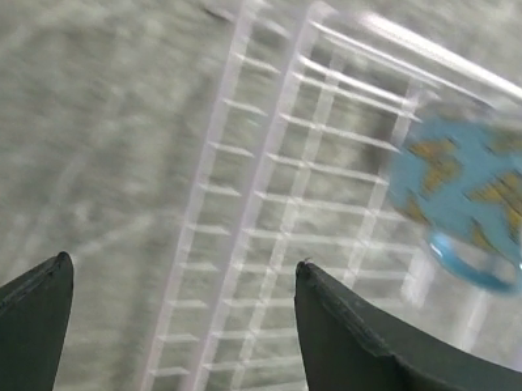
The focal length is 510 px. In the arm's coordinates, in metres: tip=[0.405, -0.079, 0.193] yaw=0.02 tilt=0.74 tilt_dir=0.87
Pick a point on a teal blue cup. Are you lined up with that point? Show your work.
Teal blue cup: pixel (514, 194)
Going straight down, the gripper lands at: (34, 147)
Gap right in the image ≈ 0.251 m
Gap up in the image ≈ -0.028 m
Image right, in the arm's axes = (cos(yaw), sin(yaw)) = (cos(0.02), sin(0.02)) = (1.000, 0.020)
Image up, in the arm's axes = (-sin(yaw), cos(yaw)) = (-0.020, 1.000)
Move = gap right × image right + gap up × image up = 0.251 × (1.000, 0.020) + (-0.028) × (-0.020, 1.000) = (0.252, -0.023) m
Target = tip + move = (0.405, -0.079) + (0.252, -0.023) = (0.657, -0.102) m
Distance to move = √(0.252² + (-0.023)²) = 0.253 m
Lined up (within 0.02 m)? 0.253 ≥ 0.02, so no
